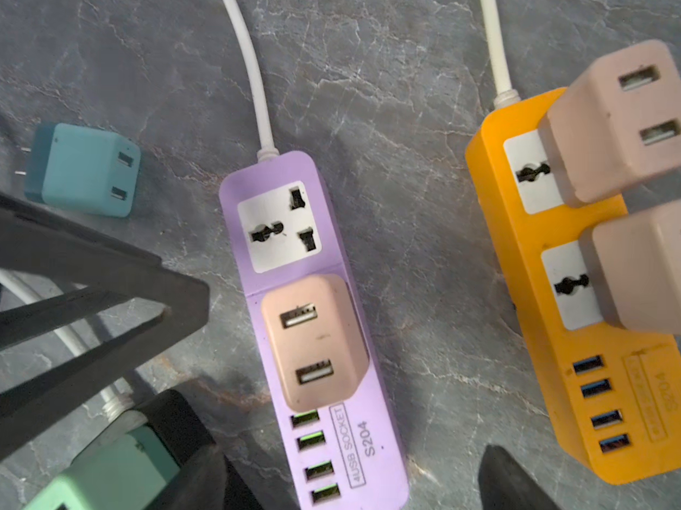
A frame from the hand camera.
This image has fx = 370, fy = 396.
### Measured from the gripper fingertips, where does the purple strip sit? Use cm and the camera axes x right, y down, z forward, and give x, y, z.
[1.8, 4.2, 6.4]

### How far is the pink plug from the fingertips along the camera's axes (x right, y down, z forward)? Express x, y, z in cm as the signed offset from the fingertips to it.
[-1.1, -2.2, 2.7]

